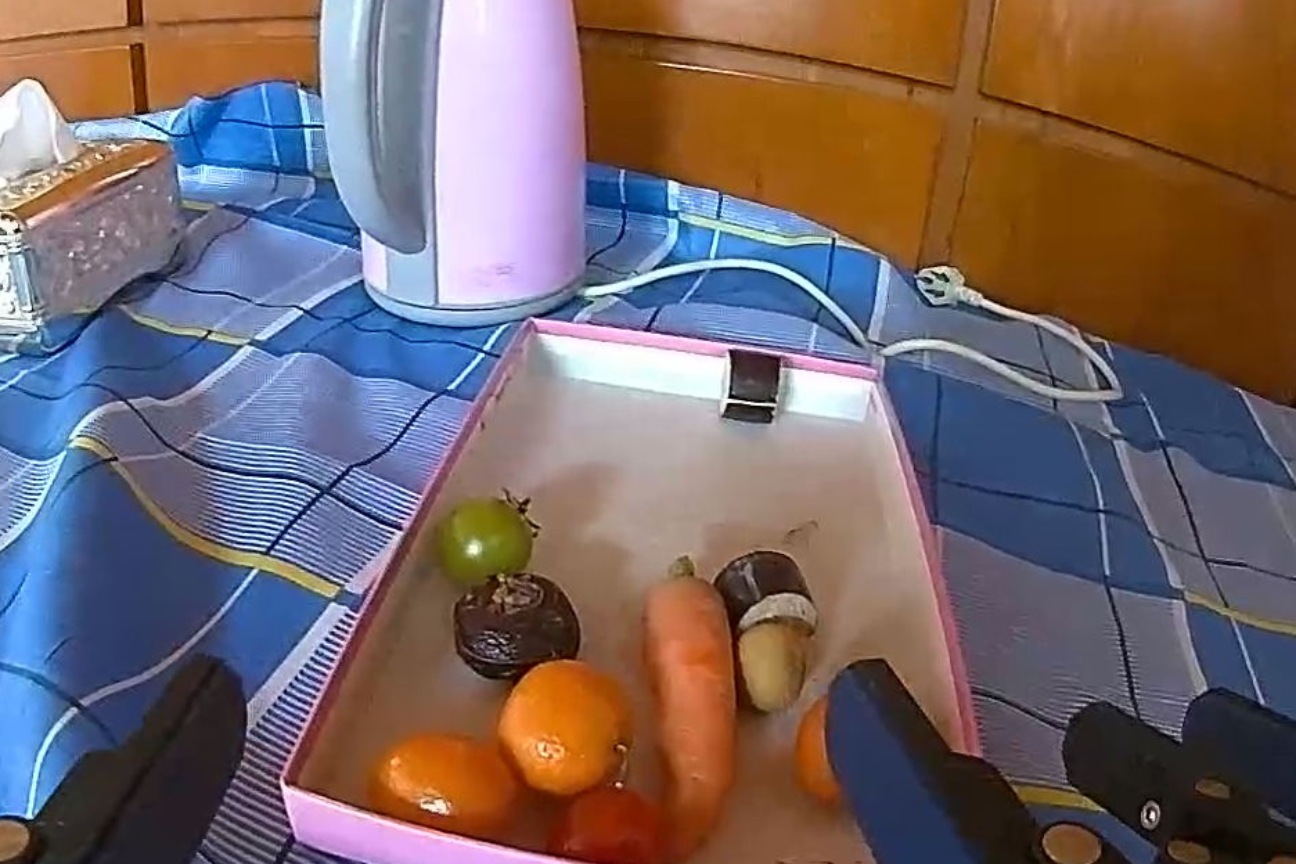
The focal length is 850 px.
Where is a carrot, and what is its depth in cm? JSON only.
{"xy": [681, 625], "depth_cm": 25.4}
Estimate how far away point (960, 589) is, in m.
0.319
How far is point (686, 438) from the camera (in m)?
0.396
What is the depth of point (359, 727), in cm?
23.7
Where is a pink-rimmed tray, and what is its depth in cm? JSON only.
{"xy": [605, 424], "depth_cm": 40.4}
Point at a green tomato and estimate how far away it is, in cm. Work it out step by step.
Position in the image: (482, 537)
Edge pixels: (436, 554), (533, 524)
Span in the image = sqrt((533 - 436)^2 + (554 - 524)^2) = 102 px
Actual span: about 3.5 cm
Depth = focal length * actual span / span in the image = 850 * 3.5 / 102 = 29.2 cm
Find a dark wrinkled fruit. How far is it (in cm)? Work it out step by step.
Position in the image: (513, 618)
Edge pixels: (456, 644), (570, 603)
Span in the image = sqrt((570 - 456)^2 + (644 - 603)^2) = 121 px
Actual span: about 3.9 cm
Depth = focal length * actual span / span in the image = 850 * 3.9 / 121 = 27.4 cm
